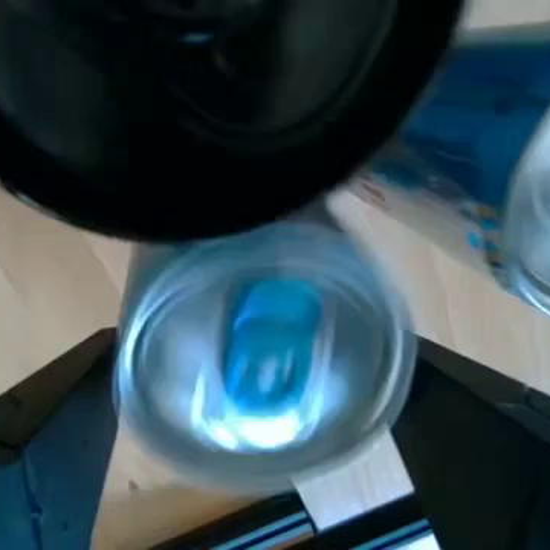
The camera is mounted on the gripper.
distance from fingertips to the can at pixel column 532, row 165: 6.3 cm.
